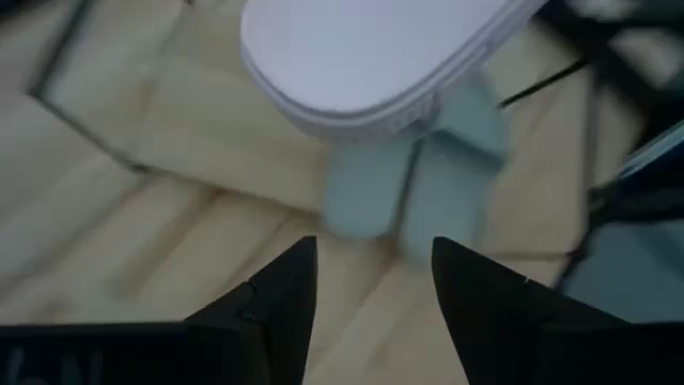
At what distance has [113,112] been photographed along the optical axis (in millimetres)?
402

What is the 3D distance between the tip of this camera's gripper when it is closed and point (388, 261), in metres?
0.342

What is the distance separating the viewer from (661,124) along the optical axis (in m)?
0.578

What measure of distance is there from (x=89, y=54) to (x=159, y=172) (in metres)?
0.169

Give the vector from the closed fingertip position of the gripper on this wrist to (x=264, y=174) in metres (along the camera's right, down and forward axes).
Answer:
(-0.099, -0.042, 0.273)

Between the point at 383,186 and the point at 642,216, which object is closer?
the point at 383,186

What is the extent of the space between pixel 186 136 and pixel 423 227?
0.906 ft

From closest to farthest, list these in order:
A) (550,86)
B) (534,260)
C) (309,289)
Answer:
(309,289) → (534,260) → (550,86)

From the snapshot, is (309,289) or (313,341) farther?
(313,341)

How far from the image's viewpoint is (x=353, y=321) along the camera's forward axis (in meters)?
0.418

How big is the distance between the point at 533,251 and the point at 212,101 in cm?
47.3

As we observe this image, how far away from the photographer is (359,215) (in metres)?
0.367

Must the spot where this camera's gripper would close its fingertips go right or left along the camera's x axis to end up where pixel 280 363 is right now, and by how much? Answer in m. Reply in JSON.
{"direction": "left", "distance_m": 0.023}

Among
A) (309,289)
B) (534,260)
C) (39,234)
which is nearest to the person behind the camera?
(309,289)

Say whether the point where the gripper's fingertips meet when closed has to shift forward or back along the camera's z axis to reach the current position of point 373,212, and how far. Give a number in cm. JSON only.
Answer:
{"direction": "forward", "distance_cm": 26.1}

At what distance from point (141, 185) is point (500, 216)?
0.469 metres

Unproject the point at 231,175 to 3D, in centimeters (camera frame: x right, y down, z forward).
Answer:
(-12.3, -2.1, 37.4)

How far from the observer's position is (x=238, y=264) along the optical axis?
1.316 feet

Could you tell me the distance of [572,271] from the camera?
0.505 metres

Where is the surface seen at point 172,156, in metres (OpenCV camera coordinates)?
(-0.182, -0.041, 0.363)

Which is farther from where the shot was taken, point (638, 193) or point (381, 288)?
point (638, 193)

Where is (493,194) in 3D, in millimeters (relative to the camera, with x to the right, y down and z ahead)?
(215, -2, 499)

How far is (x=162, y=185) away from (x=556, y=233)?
1.778ft

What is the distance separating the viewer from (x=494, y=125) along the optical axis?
39.5 cm

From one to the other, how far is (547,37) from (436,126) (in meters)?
0.384

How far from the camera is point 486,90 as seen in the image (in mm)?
428

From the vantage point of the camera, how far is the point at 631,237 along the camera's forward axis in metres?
0.546
